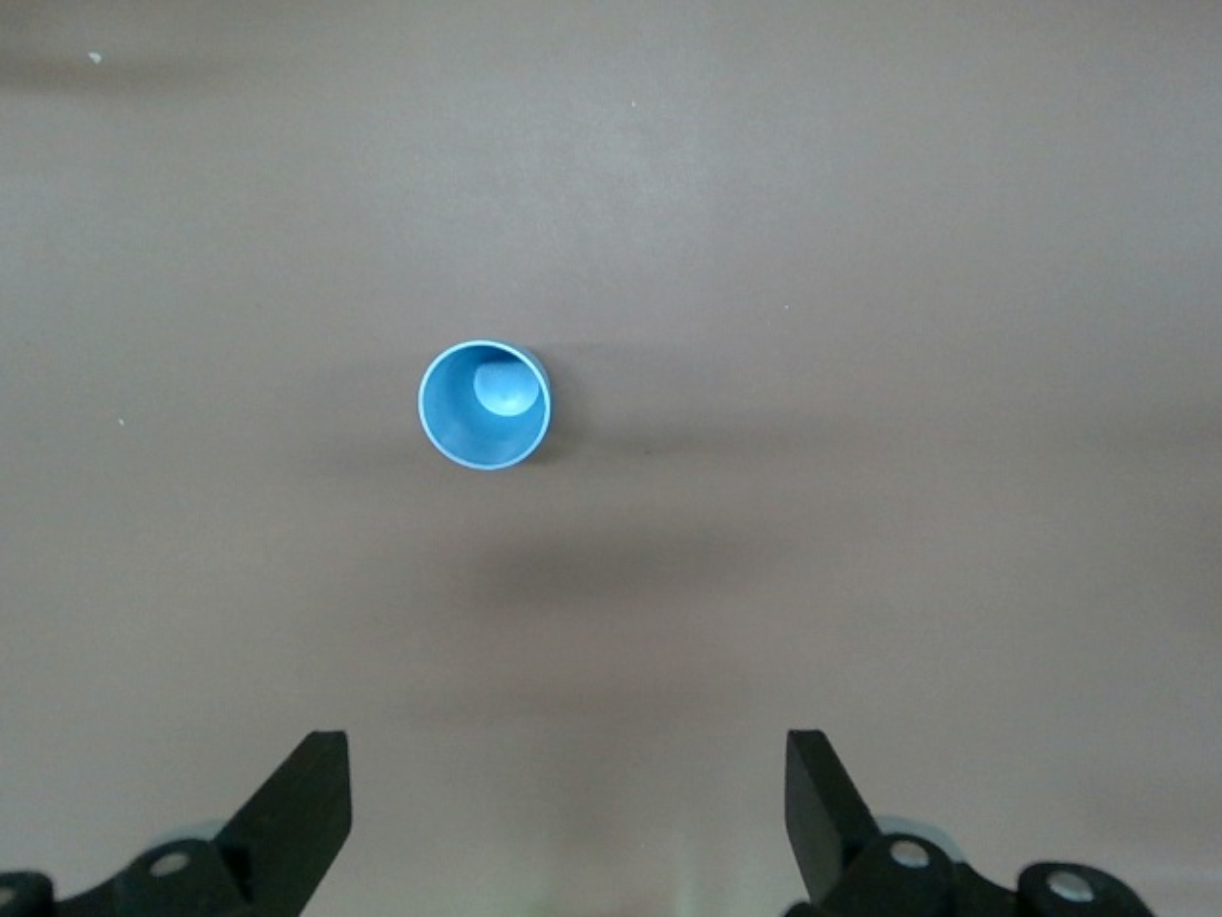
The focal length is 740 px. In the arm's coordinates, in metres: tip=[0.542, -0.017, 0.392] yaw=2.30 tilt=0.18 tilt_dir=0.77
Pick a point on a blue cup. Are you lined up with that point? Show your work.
Blue cup: pixel (485, 404)
Spot straight below the gripper: (597, 409)
Gap right in the image ≈ -0.082 m
Gap up in the image ≈ 0.007 m
Image right, in the arm's axes = (cos(yaw), sin(yaw)) = (cos(2.30), sin(2.30)) = (-0.666, 0.746)
Image up, in the arm's axes = (-sin(yaw), cos(yaw)) = (-0.746, -0.666)
Move = gap right × image right + gap up × image up = -0.082 × (-0.666, 0.746) + 0.007 × (-0.746, -0.666) = (0.049, -0.066) m
Target = tip + move = (0.542, -0.017) + (0.049, -0.066) = (0.591, -0.083) m
Length of the move = √(0.049² + (-0.066)²) = 0.082 m
Lined up (within 0.02 m)? 0.082 ≥ 0.02, so no
